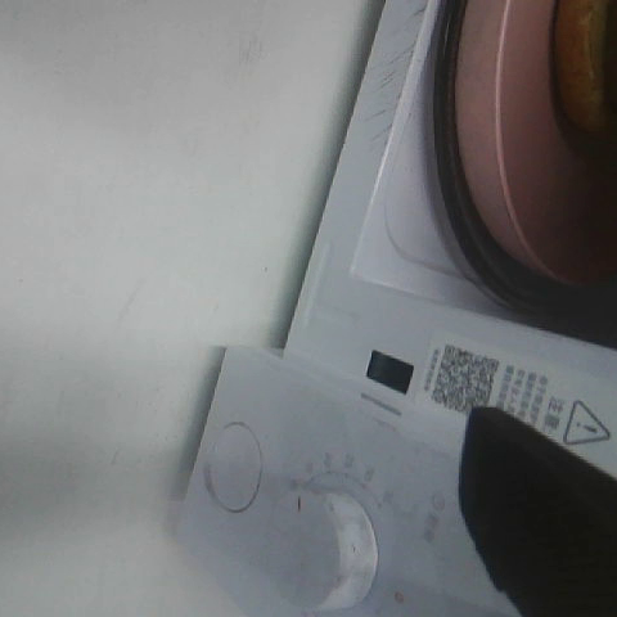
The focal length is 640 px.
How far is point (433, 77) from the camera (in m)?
0.285
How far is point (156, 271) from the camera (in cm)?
29.1
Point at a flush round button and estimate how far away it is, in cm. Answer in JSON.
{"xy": [234, 462], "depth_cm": 28.4}
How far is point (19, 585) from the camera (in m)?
0.284
